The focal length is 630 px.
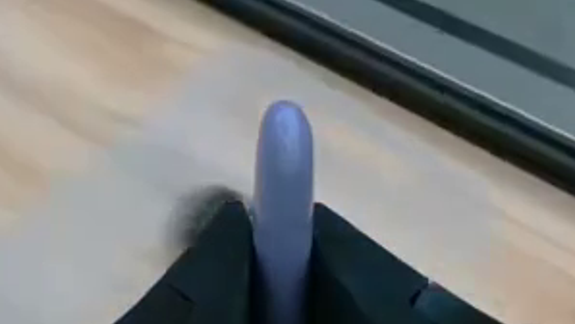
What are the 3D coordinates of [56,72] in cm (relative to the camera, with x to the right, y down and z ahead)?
(-14.7, -5.7, 38.2)

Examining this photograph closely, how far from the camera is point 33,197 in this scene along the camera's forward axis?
13.06 inches

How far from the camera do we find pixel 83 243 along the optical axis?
1.048 feet

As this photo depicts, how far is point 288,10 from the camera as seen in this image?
404 millimetres

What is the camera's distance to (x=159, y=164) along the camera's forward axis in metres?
0.35

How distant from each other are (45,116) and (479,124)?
0.26m

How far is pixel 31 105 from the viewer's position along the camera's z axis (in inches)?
14.44

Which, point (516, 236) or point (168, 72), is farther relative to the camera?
point (168, 72)

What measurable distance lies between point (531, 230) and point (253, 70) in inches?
7.25

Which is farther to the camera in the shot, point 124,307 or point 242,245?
point 124,307

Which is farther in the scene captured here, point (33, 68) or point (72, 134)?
point (33, 68)

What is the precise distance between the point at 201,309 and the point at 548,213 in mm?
324

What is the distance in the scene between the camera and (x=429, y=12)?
5.419 feet

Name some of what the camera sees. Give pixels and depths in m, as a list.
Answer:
- light-blue handle (282,186): 0.091 m

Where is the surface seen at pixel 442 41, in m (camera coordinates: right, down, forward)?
(0.385, -0.305, 1.597)

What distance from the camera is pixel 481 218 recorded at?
34.9 centimetres

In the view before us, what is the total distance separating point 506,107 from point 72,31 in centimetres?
27.8

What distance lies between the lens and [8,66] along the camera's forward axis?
0.38 meters
